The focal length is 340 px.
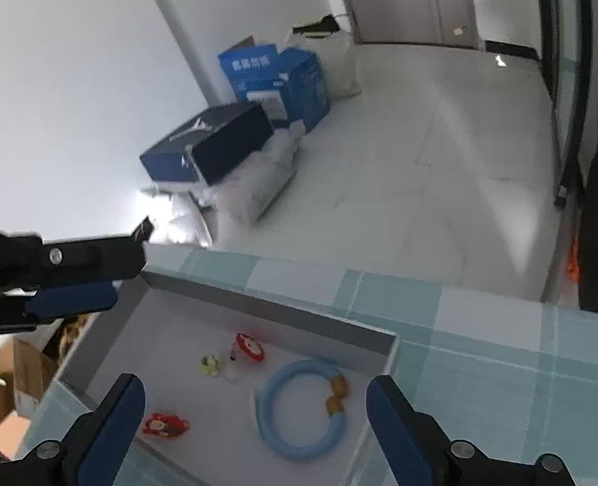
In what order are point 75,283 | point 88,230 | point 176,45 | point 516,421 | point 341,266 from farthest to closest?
point 176,45 > point 88,230 > point 341,266 > point 516,421 > point 75,283

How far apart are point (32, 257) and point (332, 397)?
0.545 ft

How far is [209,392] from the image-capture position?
203 millimetres

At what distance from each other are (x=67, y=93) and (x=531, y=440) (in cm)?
111.1

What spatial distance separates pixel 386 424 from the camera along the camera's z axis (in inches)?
3.59

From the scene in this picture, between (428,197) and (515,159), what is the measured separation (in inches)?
14.98

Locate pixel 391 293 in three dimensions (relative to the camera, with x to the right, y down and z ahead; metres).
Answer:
(0.063, 0.033, 0.225)

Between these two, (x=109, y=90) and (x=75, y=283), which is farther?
(x=109, y=90)

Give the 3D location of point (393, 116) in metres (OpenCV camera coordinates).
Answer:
(0.375, -0.501, 1.245)

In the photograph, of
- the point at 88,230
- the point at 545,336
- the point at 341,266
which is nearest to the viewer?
the point at 545,336

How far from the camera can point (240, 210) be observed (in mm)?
936

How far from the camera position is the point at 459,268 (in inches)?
28.57

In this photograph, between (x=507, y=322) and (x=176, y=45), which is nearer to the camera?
(x=507, y=322)

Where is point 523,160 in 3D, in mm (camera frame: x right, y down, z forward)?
(735, -289, 919)

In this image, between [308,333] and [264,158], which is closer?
[308,333]

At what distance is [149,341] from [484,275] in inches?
27.90

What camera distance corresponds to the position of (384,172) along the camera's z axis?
101.9 cm

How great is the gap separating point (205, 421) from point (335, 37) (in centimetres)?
141.9

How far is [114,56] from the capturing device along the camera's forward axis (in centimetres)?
82.3

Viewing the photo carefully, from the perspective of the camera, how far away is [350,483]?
0.117 metres

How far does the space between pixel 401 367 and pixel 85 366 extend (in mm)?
204

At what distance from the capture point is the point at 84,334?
18.5cm

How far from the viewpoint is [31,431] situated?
20.4cm
